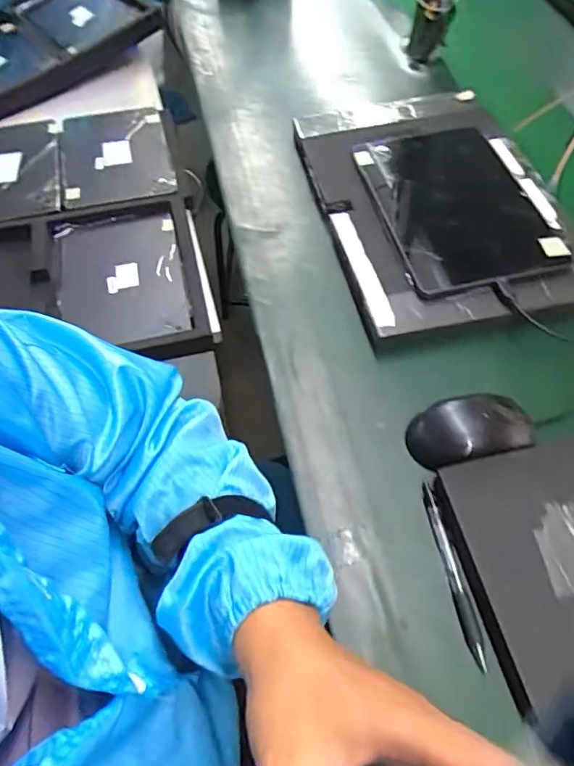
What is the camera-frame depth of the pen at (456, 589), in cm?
40.6
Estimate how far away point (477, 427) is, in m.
0.442
